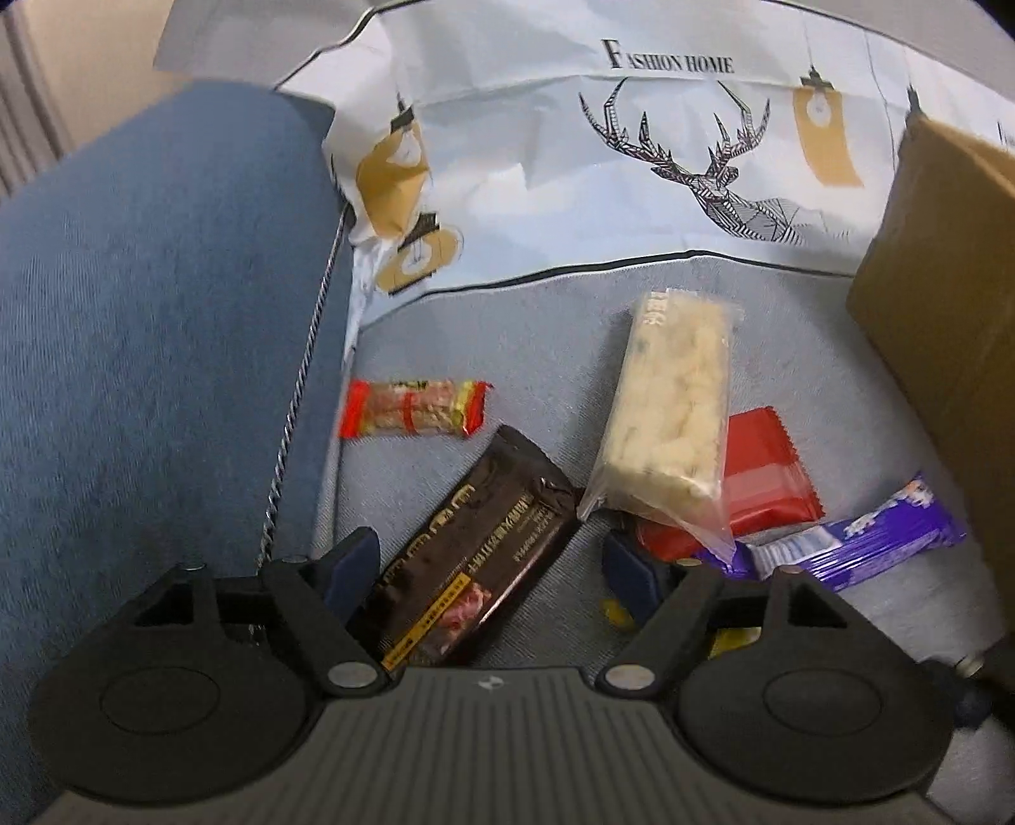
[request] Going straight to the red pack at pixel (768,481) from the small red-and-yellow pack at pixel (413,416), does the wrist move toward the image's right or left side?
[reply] Right.
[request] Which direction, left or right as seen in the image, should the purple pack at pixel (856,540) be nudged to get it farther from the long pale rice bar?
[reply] Right.
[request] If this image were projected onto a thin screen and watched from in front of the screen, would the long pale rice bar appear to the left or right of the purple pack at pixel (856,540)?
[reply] Left.
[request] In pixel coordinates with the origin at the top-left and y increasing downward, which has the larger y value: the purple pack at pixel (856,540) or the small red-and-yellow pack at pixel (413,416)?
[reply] The purple pack.
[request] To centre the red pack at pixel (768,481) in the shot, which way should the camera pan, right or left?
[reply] Right.
